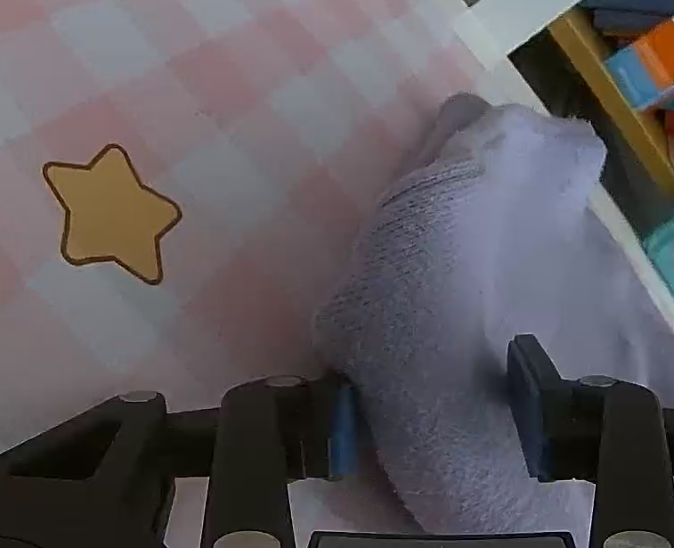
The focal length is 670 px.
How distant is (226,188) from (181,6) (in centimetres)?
6.5

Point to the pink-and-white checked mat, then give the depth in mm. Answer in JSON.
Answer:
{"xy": [24, 4], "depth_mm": 147}

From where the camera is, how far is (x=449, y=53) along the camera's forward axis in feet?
1.077

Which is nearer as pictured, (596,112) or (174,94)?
(174,94)

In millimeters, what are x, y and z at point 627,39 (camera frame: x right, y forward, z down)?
(208, 428, -168)

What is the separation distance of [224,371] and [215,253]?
0.030m

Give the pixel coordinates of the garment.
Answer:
(486,290)

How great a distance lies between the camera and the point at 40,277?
12.5cm

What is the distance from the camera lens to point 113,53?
16.4 centimetres

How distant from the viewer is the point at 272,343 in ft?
0.527

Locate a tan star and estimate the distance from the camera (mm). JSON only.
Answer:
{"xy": [112, 215], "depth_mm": 144}

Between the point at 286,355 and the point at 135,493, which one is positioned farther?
the point at 286,355

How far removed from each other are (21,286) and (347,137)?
0.133 meters

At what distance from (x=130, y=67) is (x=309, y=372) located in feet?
0.301

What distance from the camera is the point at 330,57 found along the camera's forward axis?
0.796 ft

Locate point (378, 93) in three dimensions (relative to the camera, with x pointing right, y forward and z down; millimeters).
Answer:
(16, 255, -71)

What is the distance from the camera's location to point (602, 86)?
0.402 metres

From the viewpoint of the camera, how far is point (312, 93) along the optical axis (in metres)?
0.222

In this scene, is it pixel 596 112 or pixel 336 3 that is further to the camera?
pixel 596 112

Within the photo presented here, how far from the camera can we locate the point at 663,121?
1.496 ft
